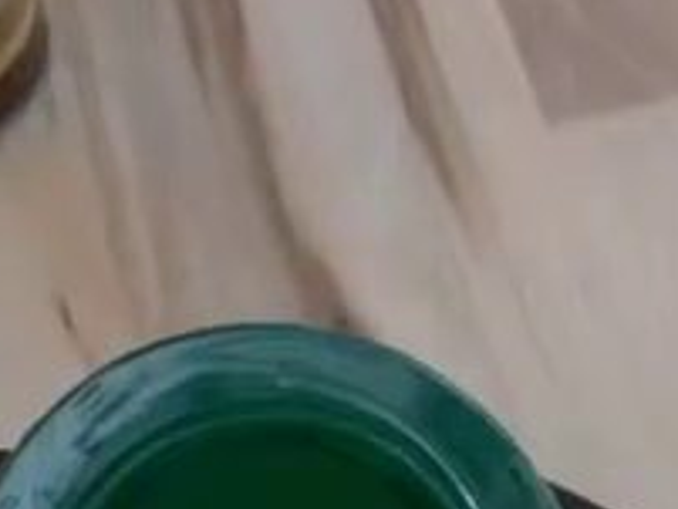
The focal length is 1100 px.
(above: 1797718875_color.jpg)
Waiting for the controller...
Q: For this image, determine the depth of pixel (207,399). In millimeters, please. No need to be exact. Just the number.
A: 74
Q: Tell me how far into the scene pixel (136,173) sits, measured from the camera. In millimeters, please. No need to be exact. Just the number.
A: 214
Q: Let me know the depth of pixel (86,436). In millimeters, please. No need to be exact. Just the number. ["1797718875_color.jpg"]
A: 73
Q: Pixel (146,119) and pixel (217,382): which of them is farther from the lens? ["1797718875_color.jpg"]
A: pixel (146,119)
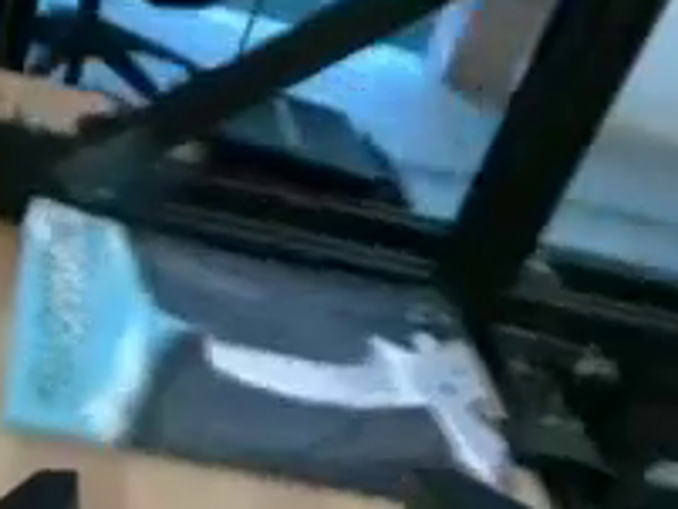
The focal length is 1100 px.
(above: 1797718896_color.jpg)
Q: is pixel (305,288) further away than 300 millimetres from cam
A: yes
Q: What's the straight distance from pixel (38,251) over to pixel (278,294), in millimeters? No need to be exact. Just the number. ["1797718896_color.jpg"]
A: 122
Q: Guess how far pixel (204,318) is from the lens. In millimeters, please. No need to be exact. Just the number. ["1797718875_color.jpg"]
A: 205
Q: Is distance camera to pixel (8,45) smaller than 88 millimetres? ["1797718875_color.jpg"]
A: no
